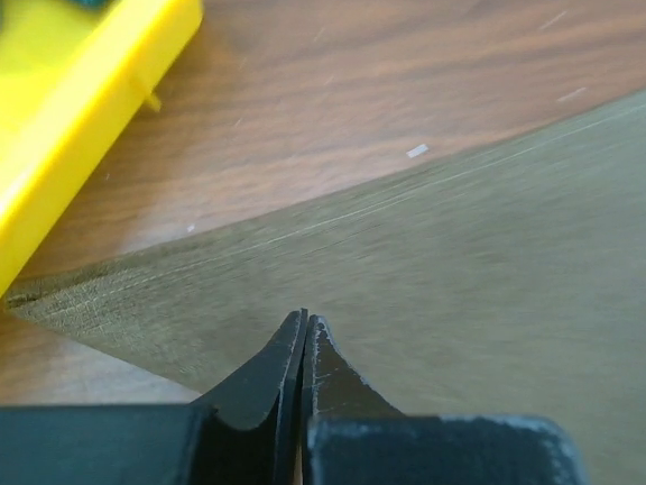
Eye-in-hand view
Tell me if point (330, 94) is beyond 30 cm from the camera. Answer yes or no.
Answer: No
